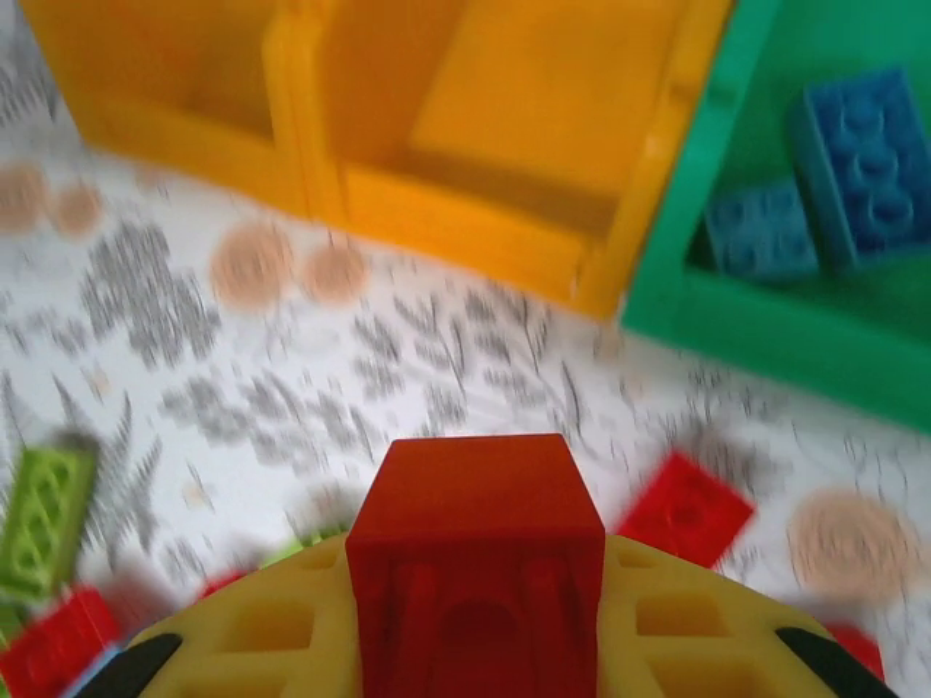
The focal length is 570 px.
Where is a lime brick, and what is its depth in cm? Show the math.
Pixel: (44, 515)
Edges: (23, 609), (62, 446)
Span in pixels = sqrt((62 - 23)^2 + (609 - 446)^2) = 168 px
Real span: about 7.4 cm
Depth = focal length * real span / span in pixels = 570 * 7.4 / 168 = 25.1 cm
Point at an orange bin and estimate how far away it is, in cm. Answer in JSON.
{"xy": [466, 226], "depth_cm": 19.5}
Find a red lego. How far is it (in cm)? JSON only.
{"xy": [473, 560], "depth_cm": 7.3}
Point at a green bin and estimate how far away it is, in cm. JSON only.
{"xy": [757, 329], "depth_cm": 17.0}
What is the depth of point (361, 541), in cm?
7.2
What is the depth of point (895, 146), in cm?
18.5
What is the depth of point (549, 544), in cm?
7.2
